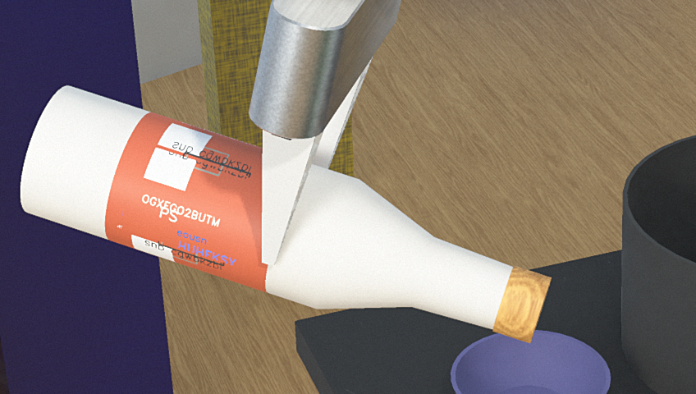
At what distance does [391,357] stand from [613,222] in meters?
1.99

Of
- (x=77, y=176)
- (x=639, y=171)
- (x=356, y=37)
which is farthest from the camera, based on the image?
(x=639, y=171)

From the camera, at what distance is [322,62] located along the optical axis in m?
0.70

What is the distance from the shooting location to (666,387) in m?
1.24

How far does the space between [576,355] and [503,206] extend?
2052 mm

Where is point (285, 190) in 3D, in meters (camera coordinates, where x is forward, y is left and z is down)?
(0.765, 0.026, -0.003)

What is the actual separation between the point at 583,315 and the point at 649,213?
87 mm

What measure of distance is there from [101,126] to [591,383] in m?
0.52

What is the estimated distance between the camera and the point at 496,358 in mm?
1259

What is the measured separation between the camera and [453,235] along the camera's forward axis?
126.70 inches

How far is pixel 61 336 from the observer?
7.538ft

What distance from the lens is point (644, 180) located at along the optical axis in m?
1.29

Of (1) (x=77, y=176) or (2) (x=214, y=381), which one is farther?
(2) (x=214, y=381)

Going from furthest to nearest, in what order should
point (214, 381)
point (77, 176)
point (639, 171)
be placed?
point (214, 381), point (639, 171), point (77, 176)

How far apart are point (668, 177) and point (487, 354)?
188 mm

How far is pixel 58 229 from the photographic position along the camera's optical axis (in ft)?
7.30

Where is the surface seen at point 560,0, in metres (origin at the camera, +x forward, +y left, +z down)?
(4.022, -0.459, -0.423)

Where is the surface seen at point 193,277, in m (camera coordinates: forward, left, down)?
(3.136, 0.260, 0.136)

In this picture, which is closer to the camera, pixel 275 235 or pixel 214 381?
pixel 275 235

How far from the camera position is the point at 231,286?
310.8 cm

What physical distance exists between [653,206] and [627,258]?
0.09 meters

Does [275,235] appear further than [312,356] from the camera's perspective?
No

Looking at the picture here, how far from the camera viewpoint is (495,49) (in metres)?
3.83
